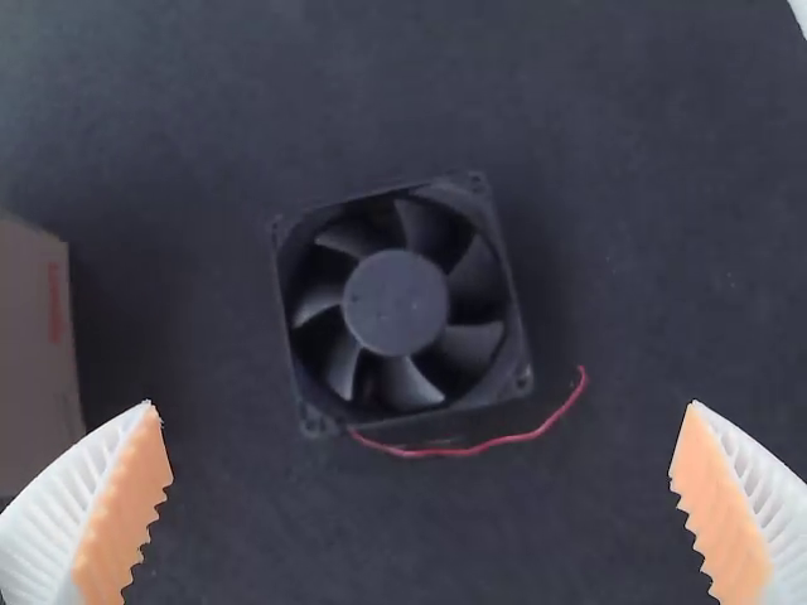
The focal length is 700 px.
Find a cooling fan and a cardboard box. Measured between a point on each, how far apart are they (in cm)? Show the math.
Cooling fan: at (405, 333), depth: about 26.3 cm
Cardboard box: at (40, 410), depth: about 26.6 cm
Gap in the image plane: about 16.7 cm
Depth gap = 26.6 - 26.3 = 0.3 cm
Total distance = sqrt(gap in the image plane^2 + depth gap^2) = sqrt(16.7^2 + 0.3^2) = 16.7 cm
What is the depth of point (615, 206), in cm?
30.3
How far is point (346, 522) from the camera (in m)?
0.292
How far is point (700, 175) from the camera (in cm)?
30.2
